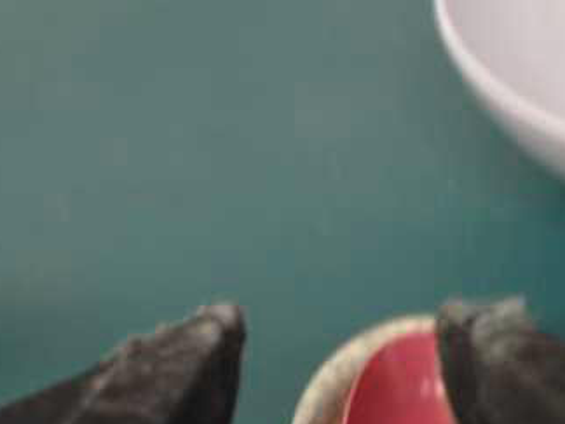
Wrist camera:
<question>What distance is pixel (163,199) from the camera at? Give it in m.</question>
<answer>It's about 0.357 m away.</answer>
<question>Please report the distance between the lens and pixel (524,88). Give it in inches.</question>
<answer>About 12.0 in from the camera.</answer>
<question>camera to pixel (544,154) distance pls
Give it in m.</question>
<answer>Roughly 0.266 m.</answer>
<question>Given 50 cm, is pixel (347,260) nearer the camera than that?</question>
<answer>yes</answer>
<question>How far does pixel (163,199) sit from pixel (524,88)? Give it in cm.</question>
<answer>Around 11.8 cm.</answer>
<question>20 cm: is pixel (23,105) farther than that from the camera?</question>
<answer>yes</answer>
